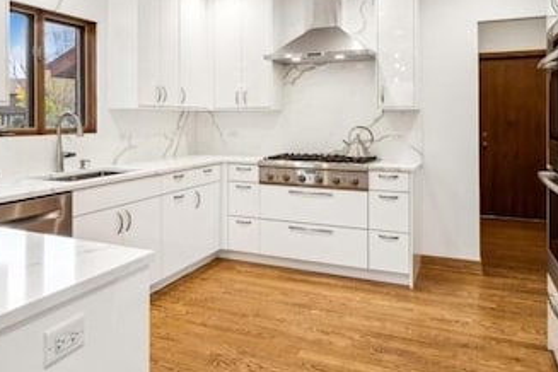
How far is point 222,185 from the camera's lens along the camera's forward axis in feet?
14.9

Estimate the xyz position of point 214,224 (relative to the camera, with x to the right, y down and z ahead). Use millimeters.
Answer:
(-579, 320, 4451)

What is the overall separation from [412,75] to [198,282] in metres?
2.40

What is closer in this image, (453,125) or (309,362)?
(309,362)

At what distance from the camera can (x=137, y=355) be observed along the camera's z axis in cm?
131

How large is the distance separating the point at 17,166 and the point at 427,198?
336 centimetres

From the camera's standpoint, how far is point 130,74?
12.4 ft

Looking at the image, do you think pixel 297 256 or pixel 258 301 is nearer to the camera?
pixel 258 301

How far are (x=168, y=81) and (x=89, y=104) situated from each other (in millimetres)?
698

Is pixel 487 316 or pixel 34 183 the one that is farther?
pixel 487 316

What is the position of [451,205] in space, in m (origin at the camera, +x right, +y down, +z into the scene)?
(1.45, 0.14, 4.62)

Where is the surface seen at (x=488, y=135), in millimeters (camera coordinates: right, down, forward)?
(2531, -652, 6541)

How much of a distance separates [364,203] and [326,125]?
3.42 ft

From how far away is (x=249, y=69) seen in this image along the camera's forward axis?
183 inches

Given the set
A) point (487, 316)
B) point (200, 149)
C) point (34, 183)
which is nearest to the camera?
point (34, 183)

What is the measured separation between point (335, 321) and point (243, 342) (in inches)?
25.8

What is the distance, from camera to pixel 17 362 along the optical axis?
980 mm

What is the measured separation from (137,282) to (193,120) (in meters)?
4.00

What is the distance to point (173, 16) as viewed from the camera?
415 cm

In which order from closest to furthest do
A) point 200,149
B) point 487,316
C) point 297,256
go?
point 487,316
point 297,256
point 200,149

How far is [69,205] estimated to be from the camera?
2.74 m

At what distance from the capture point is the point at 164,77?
409cm

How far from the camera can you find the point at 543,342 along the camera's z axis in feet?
10.4
